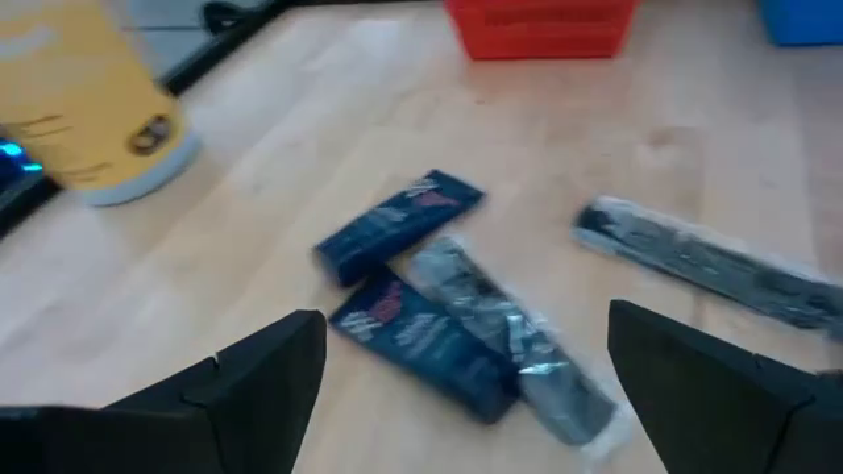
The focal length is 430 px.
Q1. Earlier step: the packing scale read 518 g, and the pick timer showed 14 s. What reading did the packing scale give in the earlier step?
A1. 518 g

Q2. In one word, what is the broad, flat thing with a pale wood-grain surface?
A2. table

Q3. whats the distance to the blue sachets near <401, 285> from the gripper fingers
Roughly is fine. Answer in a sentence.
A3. The gap between the jaw tips and the blue sachets near <401, 285> is about 12 centimetres.

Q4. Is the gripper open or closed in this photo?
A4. open

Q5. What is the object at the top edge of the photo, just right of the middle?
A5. a red plastic container

